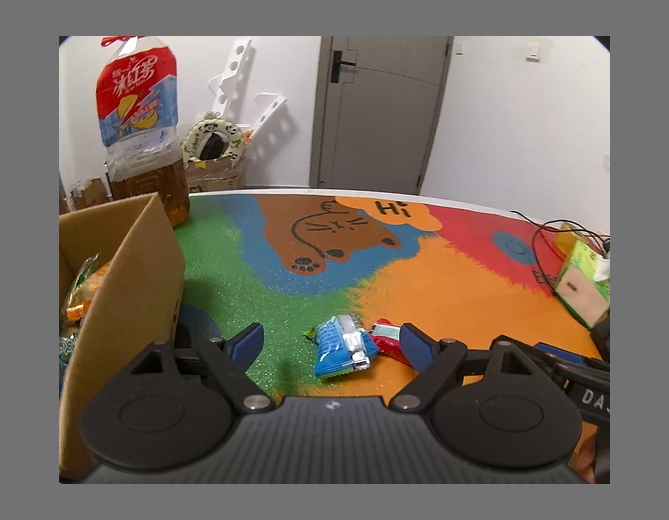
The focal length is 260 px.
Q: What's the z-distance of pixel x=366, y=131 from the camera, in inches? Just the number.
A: 61.5
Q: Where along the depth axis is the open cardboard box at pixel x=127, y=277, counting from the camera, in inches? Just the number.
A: 4.3
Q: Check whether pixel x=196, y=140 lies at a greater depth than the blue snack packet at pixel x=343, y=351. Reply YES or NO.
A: YES
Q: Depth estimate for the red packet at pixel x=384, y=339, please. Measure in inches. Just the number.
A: 7.4
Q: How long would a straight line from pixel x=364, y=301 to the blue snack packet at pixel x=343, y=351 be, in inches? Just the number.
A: 3.0
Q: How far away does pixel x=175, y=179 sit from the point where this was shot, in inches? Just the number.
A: 10.3
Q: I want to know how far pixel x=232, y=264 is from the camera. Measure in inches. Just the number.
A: 10.0
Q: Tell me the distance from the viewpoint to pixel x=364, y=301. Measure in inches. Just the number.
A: 9.2
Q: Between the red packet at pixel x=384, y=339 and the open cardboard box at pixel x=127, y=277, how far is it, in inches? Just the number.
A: 7.1
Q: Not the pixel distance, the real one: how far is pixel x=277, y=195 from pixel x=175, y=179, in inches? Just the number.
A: 6.2
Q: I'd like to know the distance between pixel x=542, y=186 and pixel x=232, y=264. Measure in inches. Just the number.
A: 43.6
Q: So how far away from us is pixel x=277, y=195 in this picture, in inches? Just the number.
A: 14.8
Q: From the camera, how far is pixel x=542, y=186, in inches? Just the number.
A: 28.7
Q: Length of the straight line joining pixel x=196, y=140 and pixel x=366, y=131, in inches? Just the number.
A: 43.0
